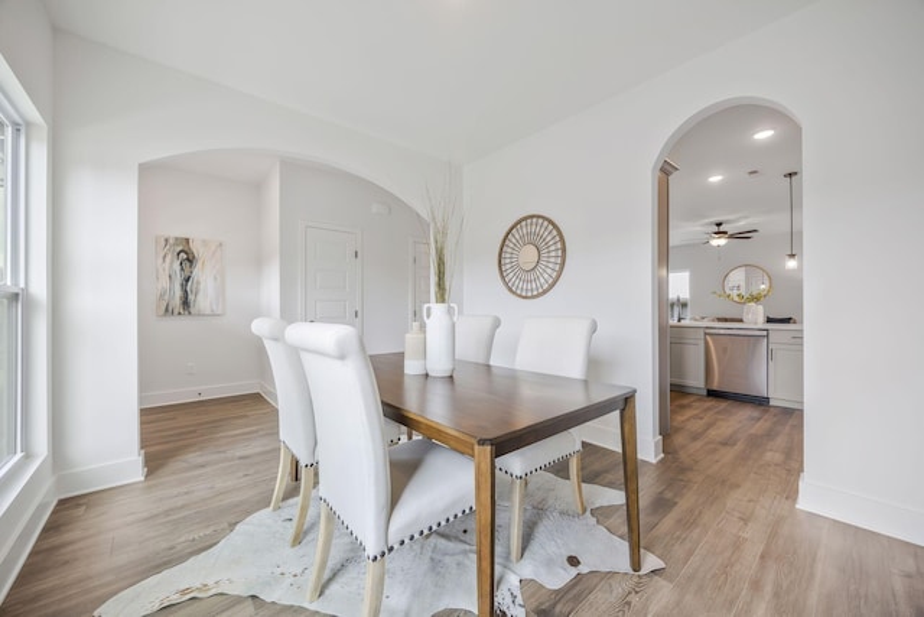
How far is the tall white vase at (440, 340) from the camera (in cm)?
182.0
